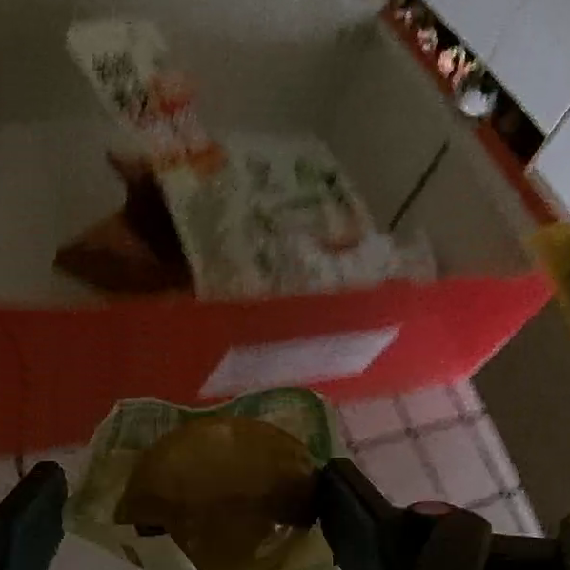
Operator: I need the pale green packet at the brown snack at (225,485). Do I move it left or right in the picture?
Robot: right
Operator: Express, in the camera's frame, the shift needed to bring the brown snack at (225,485) to the location of the red box at (2,124): left/right, up/down, forward/back. [centimeters]
Robot: left by 11.5 centimeters, then up by 13.8 centimeters, then forward by 25.3 centimeters
Operator: To get the pale green packet onto the red box at (2,124), is the required image direction down or up?
Robot: up
Operator: The red box at (2,124) stays put while the pale green packet is moved to it. Is that move closer to the camera or farther from the camera?
Robot: farther
